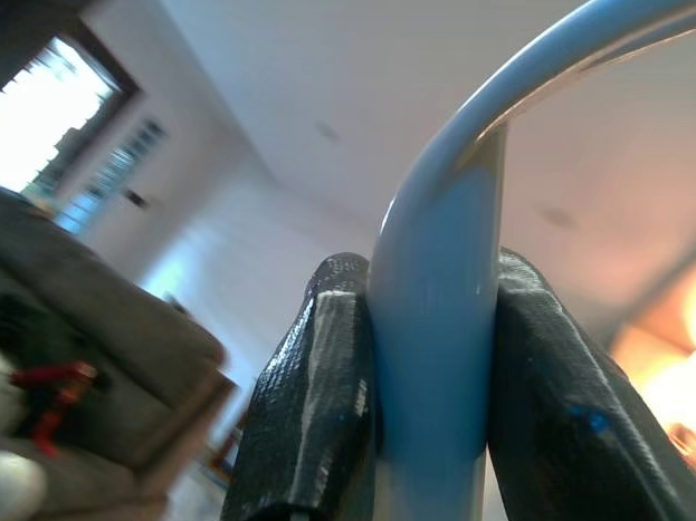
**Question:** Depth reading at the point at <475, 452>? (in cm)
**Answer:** It's about 7.6 centimeters away.

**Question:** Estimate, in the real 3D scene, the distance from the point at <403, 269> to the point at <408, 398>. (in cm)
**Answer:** Around 2.1 centimeters.

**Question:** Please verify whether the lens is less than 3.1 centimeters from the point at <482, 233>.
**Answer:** No.

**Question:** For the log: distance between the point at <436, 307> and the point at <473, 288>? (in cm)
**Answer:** Straight line: 0.6 centimeters.

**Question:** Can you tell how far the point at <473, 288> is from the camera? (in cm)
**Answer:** I'd estimate 6.7 centimeters.

